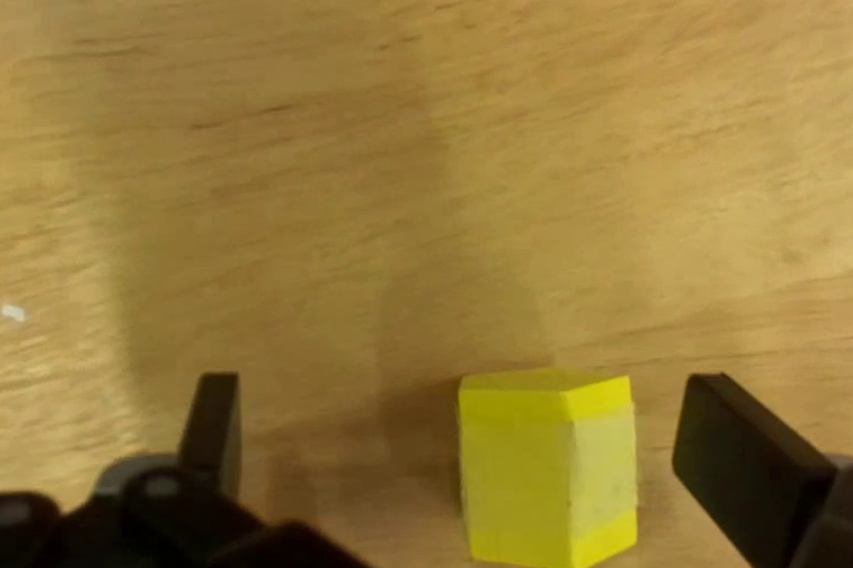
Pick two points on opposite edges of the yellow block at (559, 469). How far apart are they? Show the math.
True size ~ 4.0 cm
Opposite edges: (460, 473), (637, 467)
Size in the image = sqrt((637 - 460)**2 + (473 - 467)**2) = 177 px
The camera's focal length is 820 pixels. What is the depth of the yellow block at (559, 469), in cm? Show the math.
Depth = focal length * true size / size in the image = 820 * 4.0 / 177 = 18.5 cm
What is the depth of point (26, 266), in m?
0.198
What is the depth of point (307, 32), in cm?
20.0
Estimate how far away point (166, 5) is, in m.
0.196
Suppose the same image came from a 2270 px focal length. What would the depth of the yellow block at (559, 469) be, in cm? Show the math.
Depth = focal length * true size / size in the image = 2270 * 4.0 / 177 = 51.3 cm
